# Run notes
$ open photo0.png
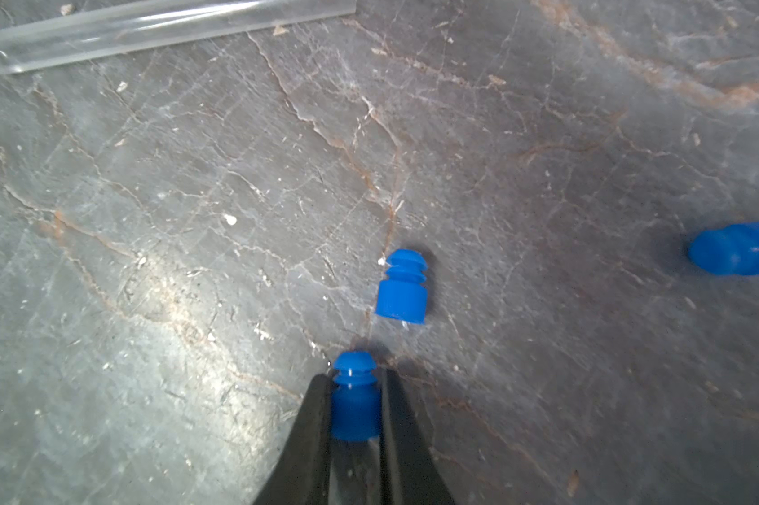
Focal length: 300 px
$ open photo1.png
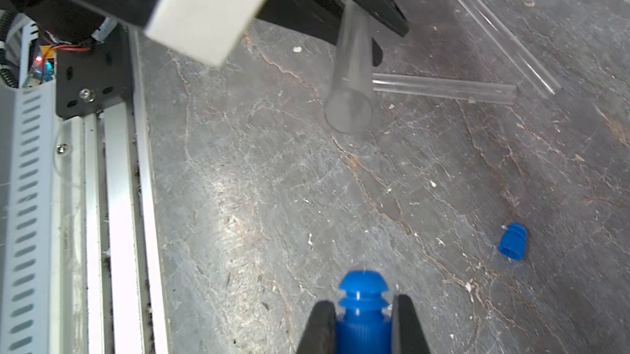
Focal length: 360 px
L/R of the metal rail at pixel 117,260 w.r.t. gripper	Left
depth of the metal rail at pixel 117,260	286mm
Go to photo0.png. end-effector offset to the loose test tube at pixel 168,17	Left 78mm / up 105mm / forward 88mm
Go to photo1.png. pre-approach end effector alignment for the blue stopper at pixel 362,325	Right 2mm / up 7mm
